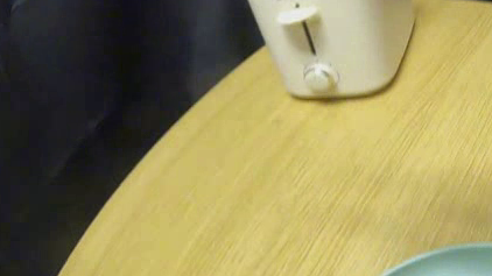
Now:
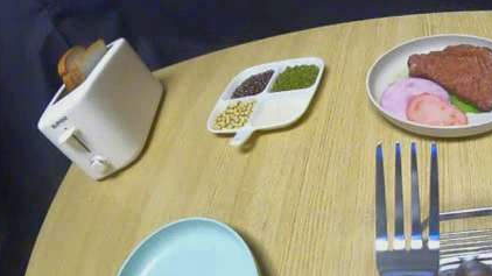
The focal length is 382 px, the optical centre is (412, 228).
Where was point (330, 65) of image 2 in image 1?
out of view
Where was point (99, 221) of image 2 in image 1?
[285, 164]
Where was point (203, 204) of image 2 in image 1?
out of view
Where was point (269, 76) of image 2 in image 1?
out of view
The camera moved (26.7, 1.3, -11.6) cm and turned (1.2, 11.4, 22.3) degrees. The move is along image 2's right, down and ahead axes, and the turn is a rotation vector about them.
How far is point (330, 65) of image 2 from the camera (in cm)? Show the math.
In image 1: out of view, so can't triangulate
Estimated depth ≈ 52.7 cm
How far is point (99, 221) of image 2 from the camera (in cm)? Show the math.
In image 1: (285, 164)
Lens distortion: too large to triangulate
Estimated depth ≈ 43.3 cm
